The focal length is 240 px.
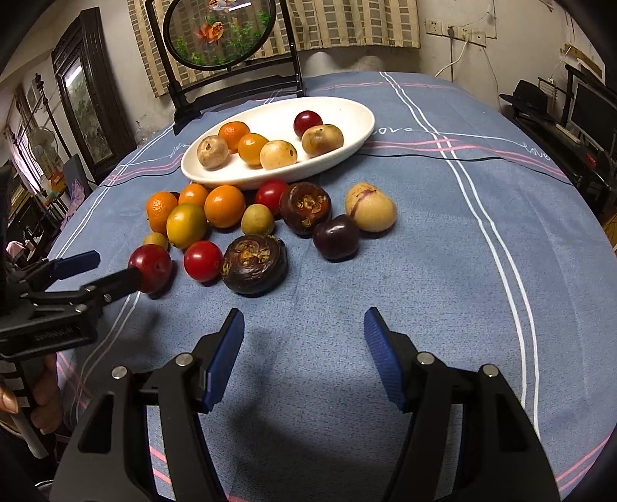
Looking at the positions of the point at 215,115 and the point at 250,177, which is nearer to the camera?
the point at 250,177

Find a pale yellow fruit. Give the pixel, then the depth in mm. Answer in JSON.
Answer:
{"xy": [370, 207], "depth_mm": 153}

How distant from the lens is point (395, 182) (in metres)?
0.203

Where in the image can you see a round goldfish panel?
[219, 33]

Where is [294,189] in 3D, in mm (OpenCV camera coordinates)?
(-9, -47, 174)

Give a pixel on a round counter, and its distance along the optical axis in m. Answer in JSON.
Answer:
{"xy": [481, 247], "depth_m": 0.143}

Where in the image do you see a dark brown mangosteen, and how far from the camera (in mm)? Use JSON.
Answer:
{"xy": [254, 263], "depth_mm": 146}

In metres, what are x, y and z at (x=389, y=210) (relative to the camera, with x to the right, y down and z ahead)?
(0.057, -0.029, 0.155)

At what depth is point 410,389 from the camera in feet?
0.208

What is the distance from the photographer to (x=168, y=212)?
0.198 m

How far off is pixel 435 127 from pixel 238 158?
0.276m

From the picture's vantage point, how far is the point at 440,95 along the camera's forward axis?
0.349m

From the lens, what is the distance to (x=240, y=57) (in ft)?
1.379

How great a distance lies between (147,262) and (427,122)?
14.87 inches

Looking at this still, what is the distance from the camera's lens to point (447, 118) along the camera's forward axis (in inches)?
10.93

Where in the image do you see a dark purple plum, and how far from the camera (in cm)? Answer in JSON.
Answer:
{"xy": [335, 236], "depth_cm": 15.2}

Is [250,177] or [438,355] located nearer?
[438,355]

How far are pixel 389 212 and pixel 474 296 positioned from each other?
0.082m

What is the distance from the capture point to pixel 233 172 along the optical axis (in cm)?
26.6

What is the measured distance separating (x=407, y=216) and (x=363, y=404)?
5.56 inches

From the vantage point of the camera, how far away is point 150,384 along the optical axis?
0.061 m

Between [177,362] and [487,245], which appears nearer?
[177,362]
